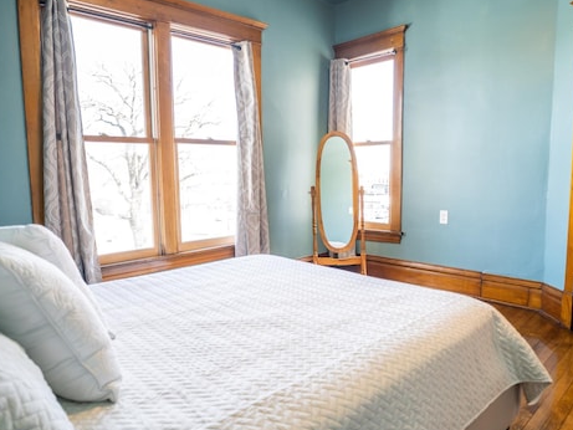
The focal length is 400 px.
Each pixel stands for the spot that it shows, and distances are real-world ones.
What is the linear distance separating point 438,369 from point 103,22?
3.01 metres

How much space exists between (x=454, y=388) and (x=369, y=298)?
1.60 ft

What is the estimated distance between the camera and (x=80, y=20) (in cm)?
274

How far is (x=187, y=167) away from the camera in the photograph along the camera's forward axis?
3.32 m

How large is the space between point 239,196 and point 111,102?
122 cm

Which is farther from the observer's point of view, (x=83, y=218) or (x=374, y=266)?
(x=374, y=266)

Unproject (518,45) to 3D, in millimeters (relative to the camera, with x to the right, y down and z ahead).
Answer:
(1848, -1346, 3077)

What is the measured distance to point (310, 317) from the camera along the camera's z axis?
4.70 ft

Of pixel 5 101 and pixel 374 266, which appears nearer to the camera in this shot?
pixel 5 101

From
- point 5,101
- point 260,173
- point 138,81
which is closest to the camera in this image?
point 5,101

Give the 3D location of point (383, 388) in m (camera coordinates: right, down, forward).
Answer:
(0.25, 0.45, 1.01)

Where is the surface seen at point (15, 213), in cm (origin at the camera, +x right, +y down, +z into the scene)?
(-167, -1, 252)

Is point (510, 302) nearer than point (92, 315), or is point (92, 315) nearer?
point (92, 315)

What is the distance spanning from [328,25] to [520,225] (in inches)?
111

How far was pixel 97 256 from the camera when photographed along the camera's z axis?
2.72 metres

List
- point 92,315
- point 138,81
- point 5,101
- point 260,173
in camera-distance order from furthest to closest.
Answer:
point 260,173 → point 138,81 → point 5,101 → point 92,315

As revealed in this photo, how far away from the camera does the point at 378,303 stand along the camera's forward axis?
1.56 meters

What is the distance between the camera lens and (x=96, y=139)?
282cm

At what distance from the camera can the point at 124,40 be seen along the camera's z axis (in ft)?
9.63

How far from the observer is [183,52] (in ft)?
10.6

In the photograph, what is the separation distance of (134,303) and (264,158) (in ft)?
7.77

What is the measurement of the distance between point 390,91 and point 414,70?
299 millimetres

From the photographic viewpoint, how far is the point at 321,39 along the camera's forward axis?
13.8ft
